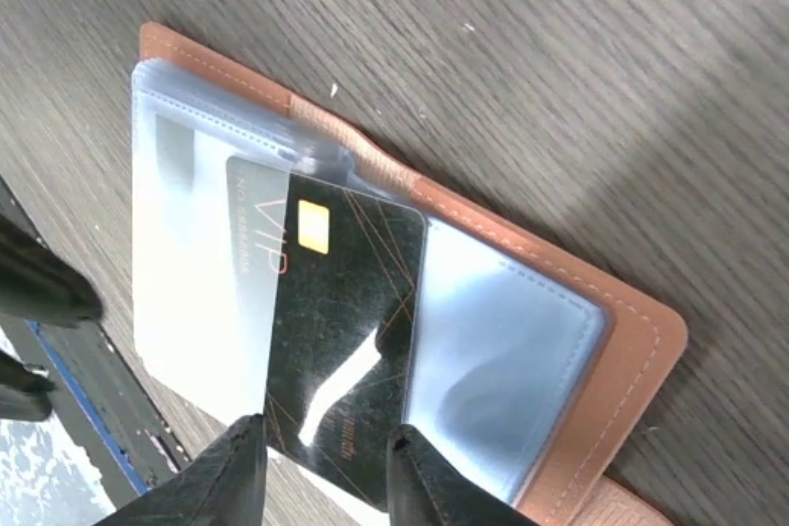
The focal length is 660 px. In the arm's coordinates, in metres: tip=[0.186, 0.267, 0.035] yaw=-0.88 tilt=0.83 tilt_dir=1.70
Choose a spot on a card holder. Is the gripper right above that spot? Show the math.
Card holder: at (637, 347)
Going straight down, the gripper lands at: (360, 412)
Offset right in the picture ≈ 0.056 m
Offset up in the picture ≈ 0.034 m
Picture right, in the arm's axes = (cos(yaw), sin(yaw)) = (cos(-0.88), sin(-0.88)) = (0.637, -0.771)
Picture up, in the arm's axes = (-sin(yaw), cos(yaw)) = (0.771, 0.637)
Move = offset right × picture right + offset up × picture up = 0.056 × (0.637, -0.771) + 0.034 × (0.771, 0.637) = (0.062, -0.022) m
Goal = tip + move = (0.186, 0.267) + (0.062, -0.022) = (0.248, 0.245) m
Distance to move = √(0.062² + (-0.022)²) = 0.066 m
Lined up (within 0.02 m)? 0.066 ≥ 0.02, so no
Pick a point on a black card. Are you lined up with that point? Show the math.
Black card: at (351, 233)
Going straight down, the gripper lands at: (360, 412)
Offset right in the picture ≈ -0.002 m
Offset up in the picture ≈ 0.045 m
Picture right, in the arm's axes = (cos(yaw), sin(yaw)) = (cos(-0.88), sin(-0.88)) = (0.637, -0.771)
Picture up, in the arm's axes = (-sin(yaw), cos(yaw)) = (0.771, 0.637)
Move = offset right × picture right + offset up × picture up = -0.002 × (0.637, -0.771) + 0.045 × (0.771, 0.637) = (0.033, 0.030) m
Goal = tip + move = (0.186, 0.267) + (0.033, 0.030) = (0.219, 0.297) m
Distance to move = √(0.033² + 0.030²) = 0.045 m
Lined up (within 0.02 m)? 0.045 ≥ 0.02, so no
